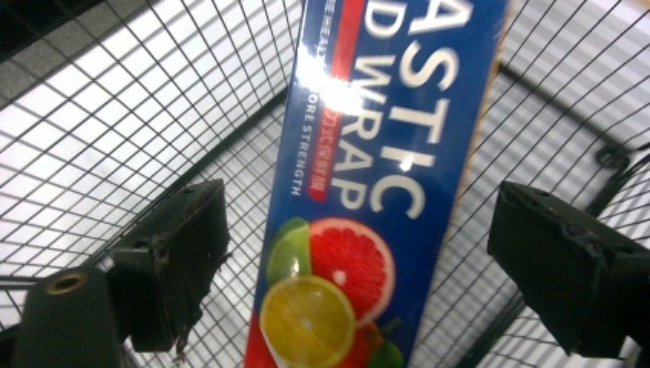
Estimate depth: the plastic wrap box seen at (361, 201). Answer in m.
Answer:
0.091 meters.
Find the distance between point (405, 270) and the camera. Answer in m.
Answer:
0.092 meters.
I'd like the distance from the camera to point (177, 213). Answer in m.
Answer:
0.074 meters.
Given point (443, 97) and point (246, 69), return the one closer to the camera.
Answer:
Point (443, 97).
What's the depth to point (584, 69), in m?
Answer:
0.220 meters.
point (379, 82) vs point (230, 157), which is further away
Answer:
Point (230, 157).
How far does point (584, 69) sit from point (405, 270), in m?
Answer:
0.222 meters.
